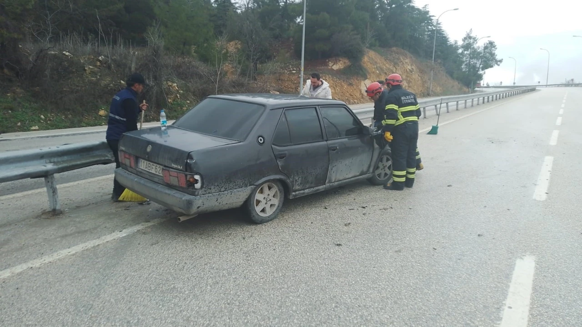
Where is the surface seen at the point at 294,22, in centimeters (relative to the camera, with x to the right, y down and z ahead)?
(39, -1431, 4031)

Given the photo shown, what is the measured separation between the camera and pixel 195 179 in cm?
394

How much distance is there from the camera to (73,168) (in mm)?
4984

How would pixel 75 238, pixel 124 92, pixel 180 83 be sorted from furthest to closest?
pixel 180 83
pixel 124 92
pixel 75 238

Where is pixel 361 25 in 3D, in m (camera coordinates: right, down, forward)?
(7.48, -14.63, 42.16)

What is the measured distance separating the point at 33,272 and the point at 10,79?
15834 millimetres

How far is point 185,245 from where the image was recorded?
4062mm

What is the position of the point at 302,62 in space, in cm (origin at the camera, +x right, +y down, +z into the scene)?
(78, -675, 2678)

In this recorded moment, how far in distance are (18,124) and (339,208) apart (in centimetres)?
1366

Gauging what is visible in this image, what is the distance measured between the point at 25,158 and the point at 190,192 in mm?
2040

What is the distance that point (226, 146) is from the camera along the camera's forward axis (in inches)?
164

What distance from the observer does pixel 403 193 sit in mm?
6238

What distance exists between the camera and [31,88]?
16.0m

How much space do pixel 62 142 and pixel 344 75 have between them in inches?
1181

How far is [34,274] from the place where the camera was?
3.41 meters

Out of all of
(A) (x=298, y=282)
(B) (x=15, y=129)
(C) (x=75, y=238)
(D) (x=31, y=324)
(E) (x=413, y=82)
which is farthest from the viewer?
(E) (x=413, y=82)

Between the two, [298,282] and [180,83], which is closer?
[298,282]

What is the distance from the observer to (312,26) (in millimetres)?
36469

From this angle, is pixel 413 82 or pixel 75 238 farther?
pixel 413 82

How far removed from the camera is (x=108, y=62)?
758 inches

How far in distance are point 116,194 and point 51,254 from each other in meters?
1.62

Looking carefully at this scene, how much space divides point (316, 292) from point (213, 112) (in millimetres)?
2693

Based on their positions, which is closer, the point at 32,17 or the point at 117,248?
the point at 117,248
